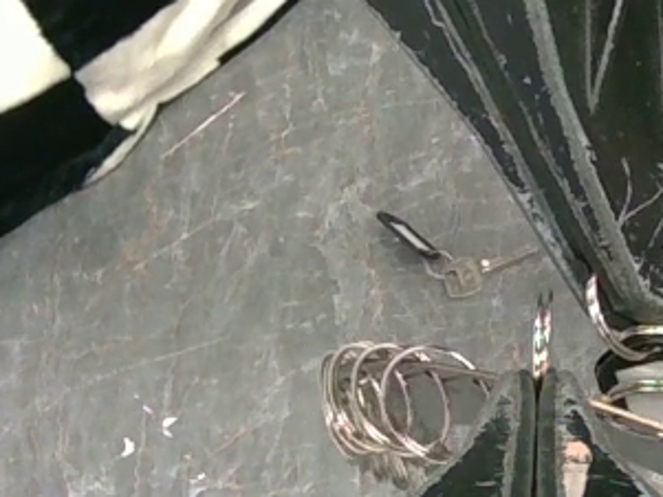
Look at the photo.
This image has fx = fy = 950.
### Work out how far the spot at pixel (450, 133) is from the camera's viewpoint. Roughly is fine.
The camera is separated from the spot at pixel (450, 133) by 58 cm.

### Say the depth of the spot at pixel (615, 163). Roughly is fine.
Along the camera's viewing axis, the spot at pixel (615, 163) is 15 cm out.

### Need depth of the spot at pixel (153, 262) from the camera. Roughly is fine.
Along the camera's viewing axis, the spot at pixel (153, 262) is 62 cm out.

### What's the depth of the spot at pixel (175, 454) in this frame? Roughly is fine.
The spot at pixel (175, 454) appears at a camera distance of 53 cm.

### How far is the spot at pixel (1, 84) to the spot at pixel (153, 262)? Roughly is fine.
Going straight from the spot at pixel (1, 84) to the spot at pixel (153, 262) covers 14 cm.

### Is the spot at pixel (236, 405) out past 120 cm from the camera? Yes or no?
No

